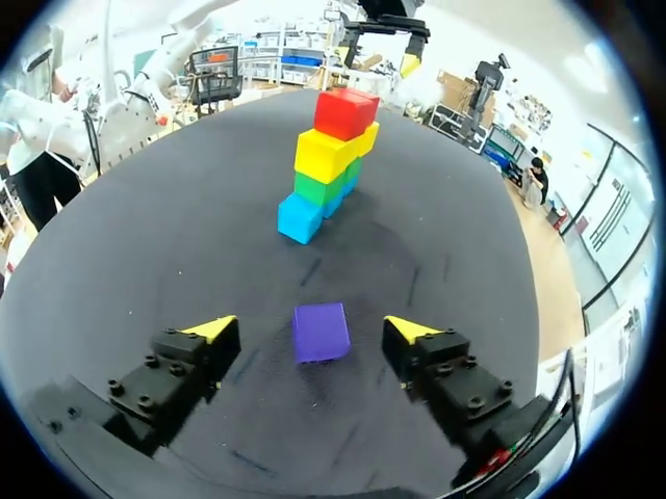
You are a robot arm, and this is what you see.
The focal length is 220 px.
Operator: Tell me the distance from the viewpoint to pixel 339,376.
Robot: 12.6 cm
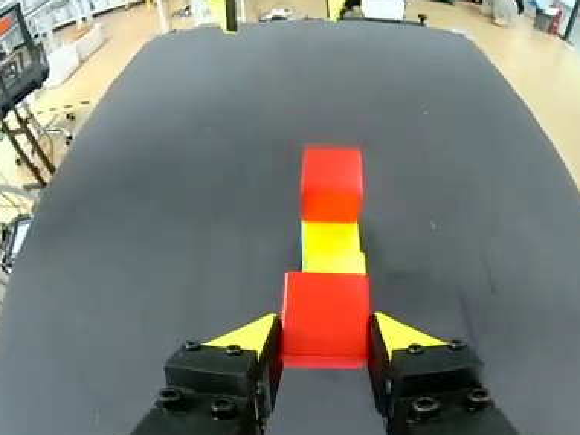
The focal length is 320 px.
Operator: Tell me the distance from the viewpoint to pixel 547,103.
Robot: 167.7 cm
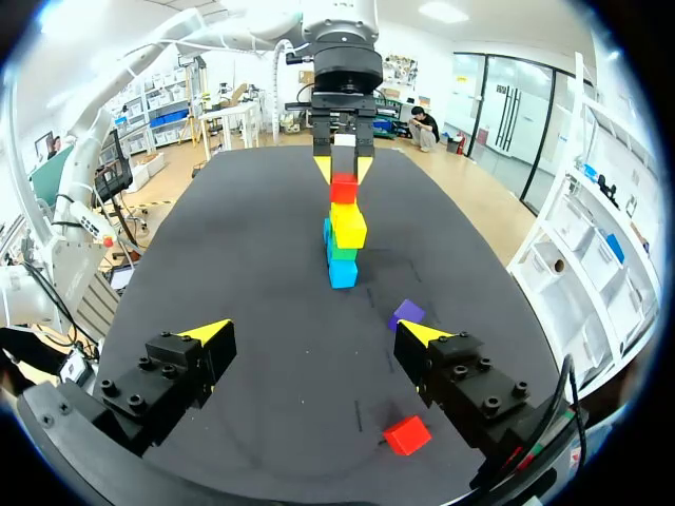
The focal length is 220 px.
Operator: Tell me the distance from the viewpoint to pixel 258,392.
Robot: 18.4 cm
